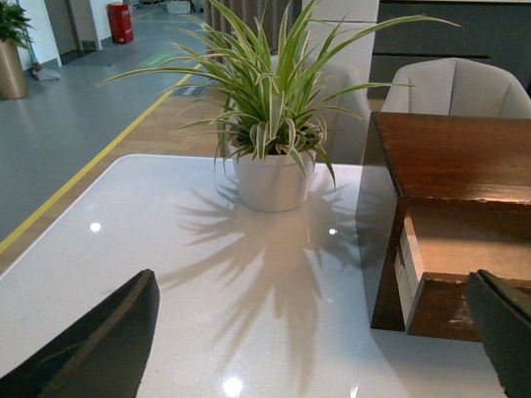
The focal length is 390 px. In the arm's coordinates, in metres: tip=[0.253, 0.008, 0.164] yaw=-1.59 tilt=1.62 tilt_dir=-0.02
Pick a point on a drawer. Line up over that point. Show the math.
Drawer: at (449, 303)
Where the gripper would land: below the picture
Error right in the picture ≈ 0.147 m
Error up in the picture ≈ 0.174 m
Picture right, in the arm's axes = (cos(yaw), sin(yaw)) = (cos(-1.59), sin(-1.59)) = (-0.019, -1.000)
Picture up, in the arm's axes = (-sin(yaw), cos(yaw)) = (1.000, -0.019)
Move = error right × picture right + error up × picture up = 0.147 × (-0.019, -1.000) + 0.174 × (1.000, -0.019) = (0.171, -0.150) m
Target = tip + move = (0.253, 0.008) + (0.171, -0.150) = (0.424, -0.142) m
Distance to move = √(0.171² + (-0.150)²) = 0.227 m
Already lined up (within 0.02 m)? 0.227 ≥ 0.02, so no
